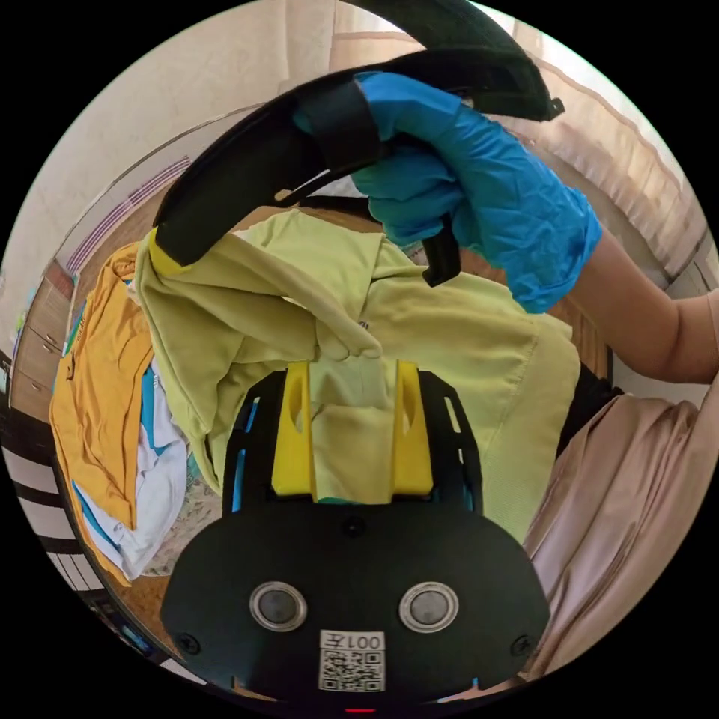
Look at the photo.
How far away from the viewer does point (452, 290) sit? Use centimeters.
The depth is 29.2 centimeters.
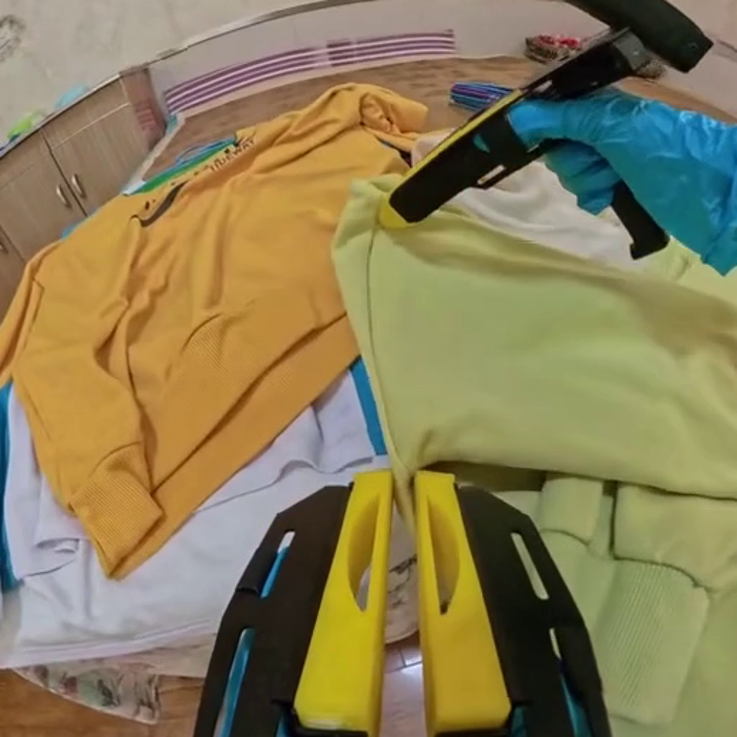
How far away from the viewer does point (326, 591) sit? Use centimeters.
The depth is 7.5 centimeters.
